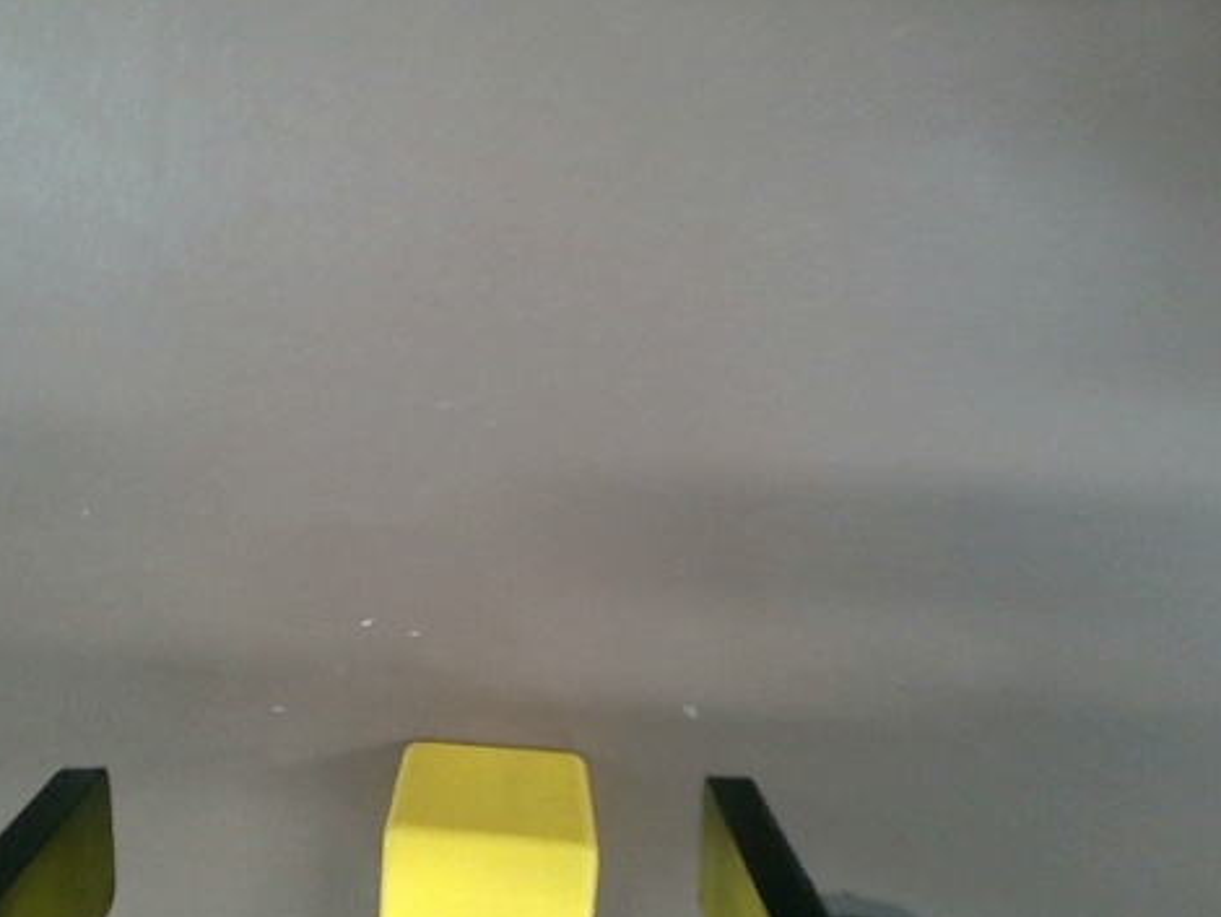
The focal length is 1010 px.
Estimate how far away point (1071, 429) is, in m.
0.262
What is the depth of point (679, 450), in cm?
26.5
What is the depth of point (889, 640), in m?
0.270
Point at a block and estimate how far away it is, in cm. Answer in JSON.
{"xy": [492, 884], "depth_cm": 22.4}
